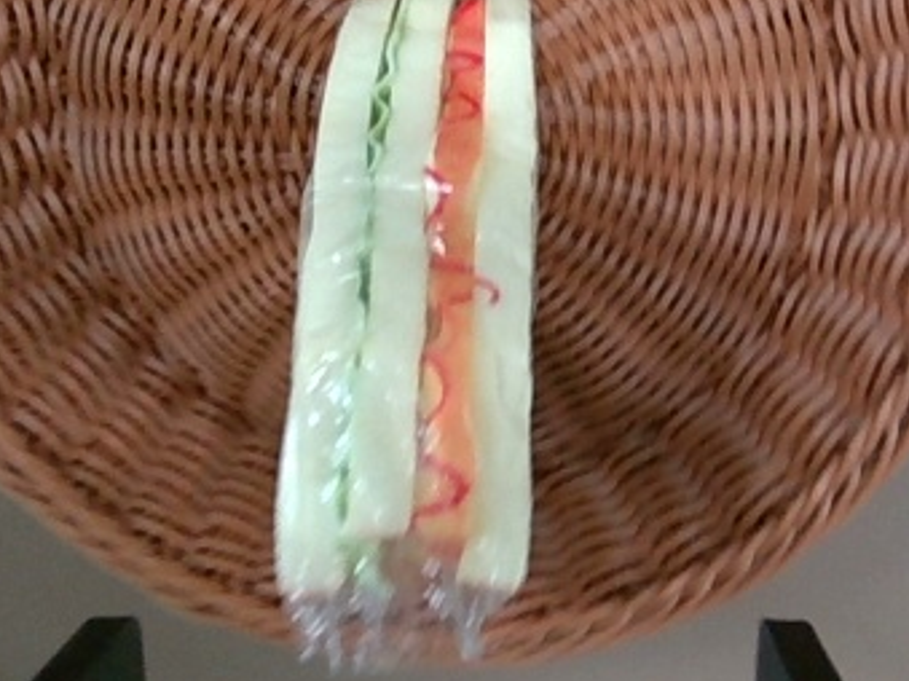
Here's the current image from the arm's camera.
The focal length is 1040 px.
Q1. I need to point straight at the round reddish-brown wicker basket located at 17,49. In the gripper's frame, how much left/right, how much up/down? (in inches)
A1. 5 in left, 4 in up

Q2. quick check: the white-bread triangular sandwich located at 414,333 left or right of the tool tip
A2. Left

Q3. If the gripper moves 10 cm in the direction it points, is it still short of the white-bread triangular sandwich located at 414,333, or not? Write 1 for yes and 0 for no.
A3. 0

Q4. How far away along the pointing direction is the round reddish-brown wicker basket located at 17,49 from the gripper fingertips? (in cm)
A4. Approx. 14 cm

